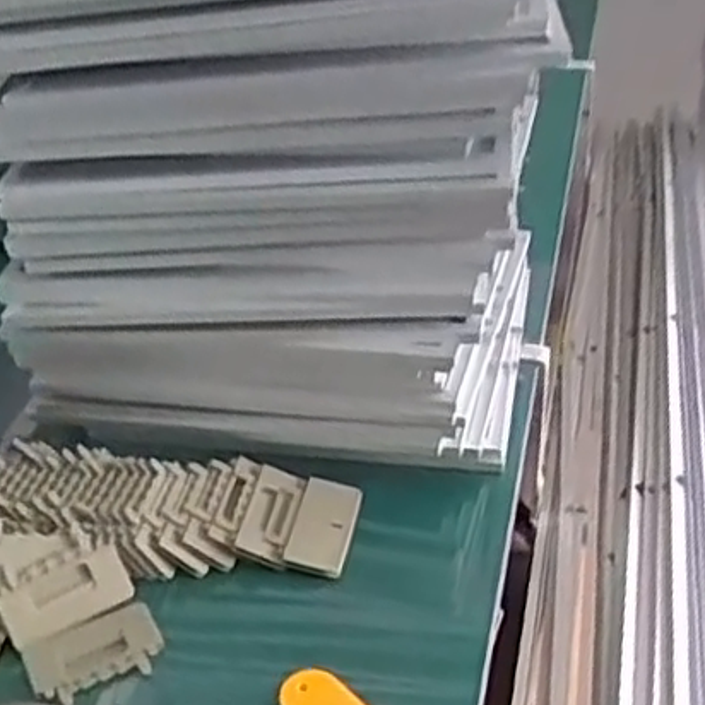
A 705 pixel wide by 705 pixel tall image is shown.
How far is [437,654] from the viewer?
884 millimetres

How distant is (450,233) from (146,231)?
200 millimetres

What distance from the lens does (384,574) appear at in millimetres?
826

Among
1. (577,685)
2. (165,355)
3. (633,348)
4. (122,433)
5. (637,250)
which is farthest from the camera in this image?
(637,250)

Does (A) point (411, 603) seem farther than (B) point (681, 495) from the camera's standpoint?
No

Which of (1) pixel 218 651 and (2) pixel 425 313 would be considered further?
(1) pixel 218 651

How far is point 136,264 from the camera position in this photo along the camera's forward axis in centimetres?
70.4

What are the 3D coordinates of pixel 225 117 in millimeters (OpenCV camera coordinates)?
(-79, -144, 650)

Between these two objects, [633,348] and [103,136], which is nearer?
[103,136]

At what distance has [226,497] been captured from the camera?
733 mm

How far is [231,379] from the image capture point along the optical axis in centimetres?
74.2

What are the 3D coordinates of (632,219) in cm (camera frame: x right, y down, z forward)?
(33.8, -15.9, 129.8)

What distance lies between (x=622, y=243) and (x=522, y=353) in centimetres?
45.6

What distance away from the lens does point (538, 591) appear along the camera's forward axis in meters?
0.95

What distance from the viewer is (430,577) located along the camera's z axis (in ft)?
2.68

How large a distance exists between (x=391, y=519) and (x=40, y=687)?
0.29 meters

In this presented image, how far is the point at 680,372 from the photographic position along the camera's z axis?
1.09 meters

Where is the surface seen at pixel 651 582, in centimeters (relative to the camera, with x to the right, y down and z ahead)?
(26.9, 20.8, 93.8)

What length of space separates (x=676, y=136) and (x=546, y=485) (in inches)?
28.95

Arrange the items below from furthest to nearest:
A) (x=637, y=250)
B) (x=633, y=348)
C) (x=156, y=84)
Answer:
(x=637, y=250)
(x=633, y=348)
(x=156, y=84)

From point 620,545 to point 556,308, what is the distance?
338mm

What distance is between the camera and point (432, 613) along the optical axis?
85.3cm

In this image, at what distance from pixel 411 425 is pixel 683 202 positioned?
775mm
